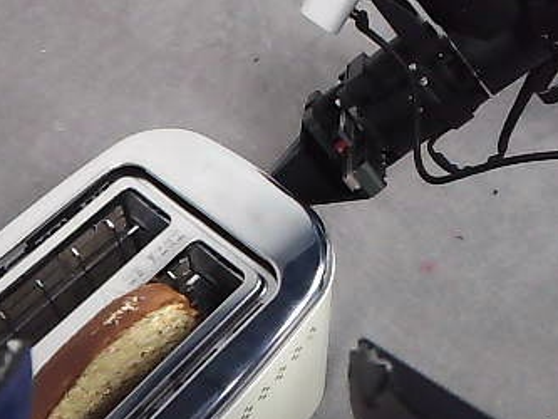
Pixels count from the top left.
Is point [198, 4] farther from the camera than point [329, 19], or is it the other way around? point [198, 4]
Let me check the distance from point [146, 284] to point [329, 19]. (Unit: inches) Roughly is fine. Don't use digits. eight inches
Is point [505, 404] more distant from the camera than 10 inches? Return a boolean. true
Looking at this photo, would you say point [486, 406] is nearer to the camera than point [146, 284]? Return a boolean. false
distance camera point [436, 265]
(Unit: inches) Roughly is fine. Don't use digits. twenty-three inches
